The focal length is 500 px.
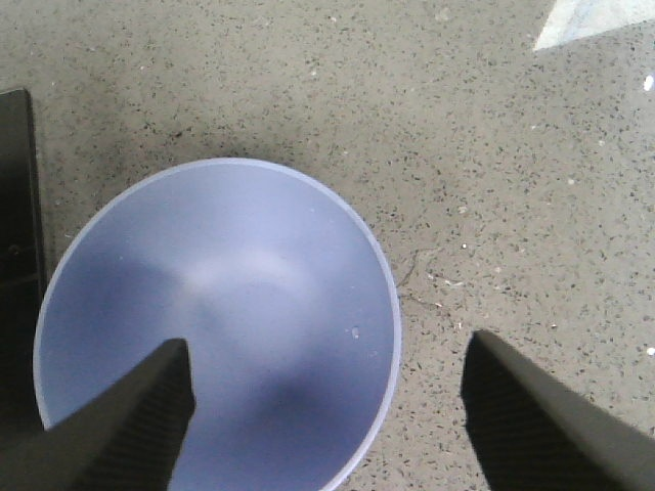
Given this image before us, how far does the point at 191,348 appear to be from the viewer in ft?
0.89

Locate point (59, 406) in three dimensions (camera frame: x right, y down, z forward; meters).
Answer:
(-0.113, 0.071, 0.210)

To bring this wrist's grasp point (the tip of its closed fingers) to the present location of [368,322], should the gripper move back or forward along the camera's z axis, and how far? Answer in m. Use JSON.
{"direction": "forward", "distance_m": 0.118}

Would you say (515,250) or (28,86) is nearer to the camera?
(515,250)

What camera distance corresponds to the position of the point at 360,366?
0.23 meters

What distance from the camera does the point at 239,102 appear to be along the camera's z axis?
324 mm

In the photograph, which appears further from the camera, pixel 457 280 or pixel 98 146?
pixel 98 146

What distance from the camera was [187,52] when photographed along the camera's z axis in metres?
0.34

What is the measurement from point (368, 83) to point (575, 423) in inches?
10.81

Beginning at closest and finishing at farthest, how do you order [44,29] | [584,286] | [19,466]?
[19,466], [584,286], [44,29]

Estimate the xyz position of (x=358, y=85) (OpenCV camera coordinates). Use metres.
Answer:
(0.017, -0.095, 0.320)

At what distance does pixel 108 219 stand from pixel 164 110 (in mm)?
120

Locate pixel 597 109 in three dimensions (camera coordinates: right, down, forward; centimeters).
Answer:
(15.9, -7.5, 30.3)

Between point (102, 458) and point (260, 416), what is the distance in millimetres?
186

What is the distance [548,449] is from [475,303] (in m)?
0.20

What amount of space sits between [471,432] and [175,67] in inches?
12.00

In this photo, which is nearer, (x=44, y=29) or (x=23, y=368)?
(x=23, y=368)

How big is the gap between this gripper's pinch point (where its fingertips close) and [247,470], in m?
0.13

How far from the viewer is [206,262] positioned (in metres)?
0.28

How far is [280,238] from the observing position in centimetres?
26.6

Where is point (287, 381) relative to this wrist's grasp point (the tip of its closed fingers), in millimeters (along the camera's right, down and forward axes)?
(-24, 44, 142)

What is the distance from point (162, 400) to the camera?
0.10 meters

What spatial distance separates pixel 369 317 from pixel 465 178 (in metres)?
0.11

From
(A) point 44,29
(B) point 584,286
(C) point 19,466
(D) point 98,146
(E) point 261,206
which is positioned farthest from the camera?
(A) point 44,29

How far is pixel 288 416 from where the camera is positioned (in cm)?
24.5

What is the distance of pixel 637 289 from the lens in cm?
26.9

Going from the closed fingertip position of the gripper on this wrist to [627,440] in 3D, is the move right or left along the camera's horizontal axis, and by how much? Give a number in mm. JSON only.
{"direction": "right", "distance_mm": 41}
